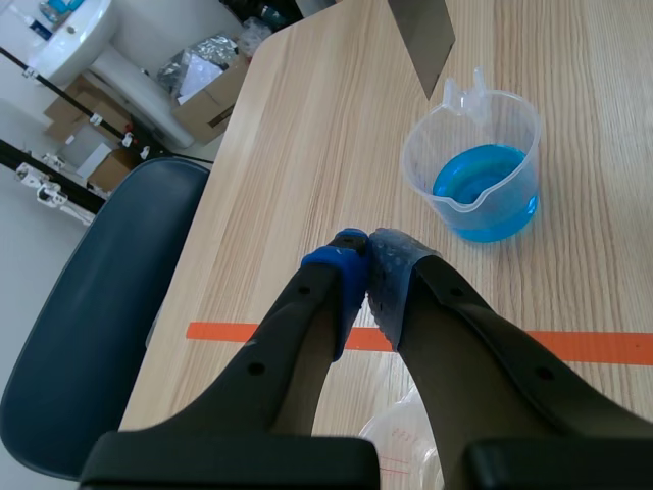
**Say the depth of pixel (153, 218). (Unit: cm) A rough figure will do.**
The depth is 57 cm.

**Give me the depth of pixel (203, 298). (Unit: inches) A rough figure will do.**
It's 19 in away.

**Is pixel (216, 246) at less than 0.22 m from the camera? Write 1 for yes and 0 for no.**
0

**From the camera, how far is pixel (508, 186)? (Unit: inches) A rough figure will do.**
Close to 10 in.

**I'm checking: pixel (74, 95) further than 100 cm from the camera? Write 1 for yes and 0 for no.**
1

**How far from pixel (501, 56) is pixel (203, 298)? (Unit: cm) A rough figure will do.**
Best guess: 42 cm.

